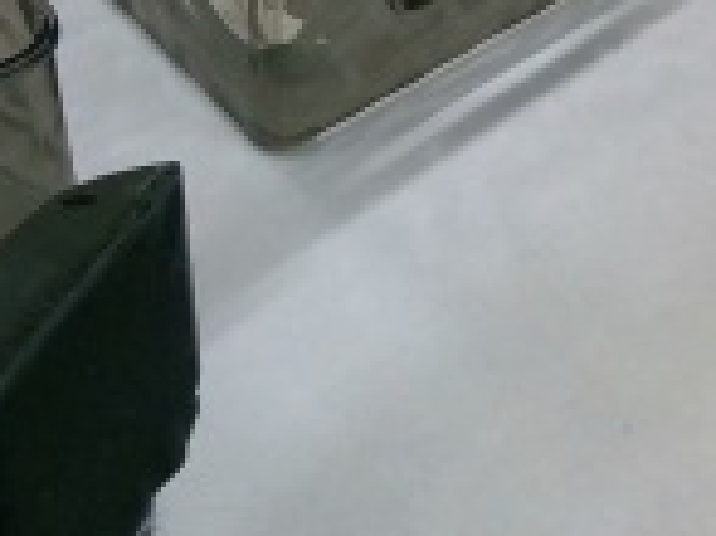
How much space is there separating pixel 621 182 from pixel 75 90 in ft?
0.47

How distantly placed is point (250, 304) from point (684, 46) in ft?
0.50

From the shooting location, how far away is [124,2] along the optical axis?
29.0cm

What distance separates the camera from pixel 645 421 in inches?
9.03

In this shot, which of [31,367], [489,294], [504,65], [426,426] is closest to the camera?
[31,367]

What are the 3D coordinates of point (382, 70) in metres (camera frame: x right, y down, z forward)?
(0.007, -0.051, 0.269)

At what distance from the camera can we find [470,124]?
0.917ft

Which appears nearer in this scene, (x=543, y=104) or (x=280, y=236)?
(x=280, y=236)

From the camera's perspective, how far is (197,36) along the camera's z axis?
0.26m

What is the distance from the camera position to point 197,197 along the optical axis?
0.26m

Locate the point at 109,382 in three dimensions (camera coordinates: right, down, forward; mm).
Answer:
(-18, 8, 84)

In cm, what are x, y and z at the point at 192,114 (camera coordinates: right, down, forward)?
(-4.1, -4.0, 27.5)

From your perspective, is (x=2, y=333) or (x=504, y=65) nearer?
(x=2, y=333)

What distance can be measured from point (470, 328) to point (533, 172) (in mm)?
51

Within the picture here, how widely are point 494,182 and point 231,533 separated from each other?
0.351 ft

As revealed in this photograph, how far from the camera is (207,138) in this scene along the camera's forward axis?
0.27 m

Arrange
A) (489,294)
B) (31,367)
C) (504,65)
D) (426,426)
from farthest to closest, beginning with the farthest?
(504,65), (489,294), (426,426), (31,367)

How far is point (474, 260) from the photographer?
253 mm

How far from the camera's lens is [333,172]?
0.877 ft

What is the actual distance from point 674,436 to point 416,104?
0.363 ft

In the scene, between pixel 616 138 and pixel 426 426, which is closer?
pixel 426 426

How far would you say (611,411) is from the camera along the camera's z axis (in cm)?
23.1

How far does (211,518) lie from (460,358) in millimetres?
62
